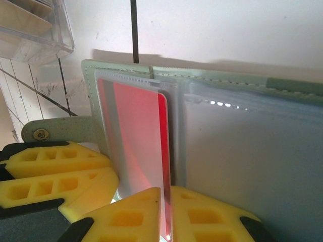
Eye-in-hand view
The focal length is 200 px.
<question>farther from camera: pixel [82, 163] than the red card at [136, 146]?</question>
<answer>Yep.</answer>
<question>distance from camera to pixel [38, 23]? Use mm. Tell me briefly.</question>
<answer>131 mm.</answer>
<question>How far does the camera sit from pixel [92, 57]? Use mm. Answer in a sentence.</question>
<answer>It's 121 mm away.</answer>
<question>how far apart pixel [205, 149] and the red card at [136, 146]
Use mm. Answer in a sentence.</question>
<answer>The distance is about 43 mm.</answer>
